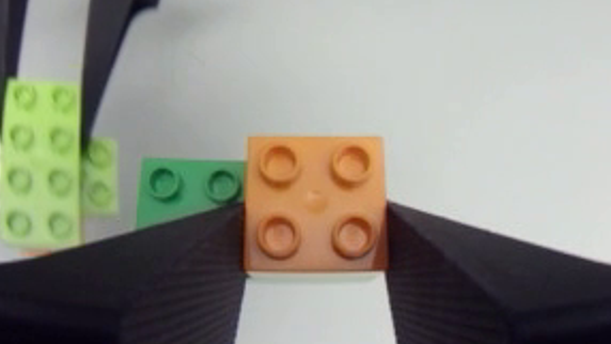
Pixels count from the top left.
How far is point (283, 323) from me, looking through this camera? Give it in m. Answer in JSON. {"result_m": 0.281}
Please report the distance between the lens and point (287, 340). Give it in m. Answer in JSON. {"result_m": 0.276}
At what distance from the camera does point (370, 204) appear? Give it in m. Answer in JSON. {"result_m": 0.111}
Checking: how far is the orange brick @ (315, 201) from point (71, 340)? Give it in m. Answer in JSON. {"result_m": 0.076}
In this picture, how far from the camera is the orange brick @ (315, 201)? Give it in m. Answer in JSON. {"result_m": 0.112}
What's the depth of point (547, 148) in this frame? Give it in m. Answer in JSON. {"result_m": 0.338}
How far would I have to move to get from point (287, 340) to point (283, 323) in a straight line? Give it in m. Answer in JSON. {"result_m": 0.011}
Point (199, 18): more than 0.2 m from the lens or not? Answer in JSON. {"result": true}
